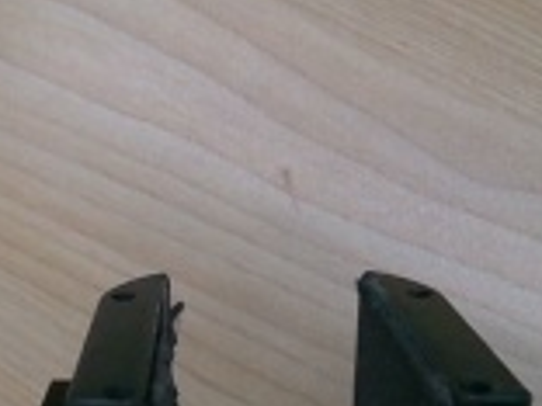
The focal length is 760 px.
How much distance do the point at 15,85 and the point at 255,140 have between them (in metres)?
0.055

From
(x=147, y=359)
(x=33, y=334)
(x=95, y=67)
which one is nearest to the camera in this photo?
(x=147, y=359)

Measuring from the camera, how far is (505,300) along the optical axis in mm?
159

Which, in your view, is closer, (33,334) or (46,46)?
(33,334)

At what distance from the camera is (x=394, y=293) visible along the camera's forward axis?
99mm

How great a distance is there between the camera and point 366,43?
0.583 feet

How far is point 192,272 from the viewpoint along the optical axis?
0.513 feet

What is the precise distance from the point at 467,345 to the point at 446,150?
0.092 meters

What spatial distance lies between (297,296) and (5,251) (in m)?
0.062

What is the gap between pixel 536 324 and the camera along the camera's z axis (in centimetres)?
15.8

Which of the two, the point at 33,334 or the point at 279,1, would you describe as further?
the point at 279,1

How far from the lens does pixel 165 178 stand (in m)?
0.163

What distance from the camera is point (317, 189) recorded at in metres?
0.165

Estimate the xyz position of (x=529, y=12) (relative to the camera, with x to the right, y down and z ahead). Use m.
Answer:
(0.058, -0.043, 0.183)

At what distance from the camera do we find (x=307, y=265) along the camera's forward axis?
159 millimetres

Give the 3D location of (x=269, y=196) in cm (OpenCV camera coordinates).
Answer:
(-0.1, -0.1, 16.3)

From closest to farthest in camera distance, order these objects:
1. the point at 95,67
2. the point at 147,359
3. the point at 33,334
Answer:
the point at 147,359, the point at 33,334, the point at 95,67

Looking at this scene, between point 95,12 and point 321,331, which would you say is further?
point 95,12

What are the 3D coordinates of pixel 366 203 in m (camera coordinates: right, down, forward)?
(0.020, 0.000, 0.164)

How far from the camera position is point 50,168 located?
0.533ft

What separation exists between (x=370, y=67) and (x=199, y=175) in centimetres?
4.6

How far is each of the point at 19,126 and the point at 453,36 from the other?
0.327 ft

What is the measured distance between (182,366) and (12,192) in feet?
0.174
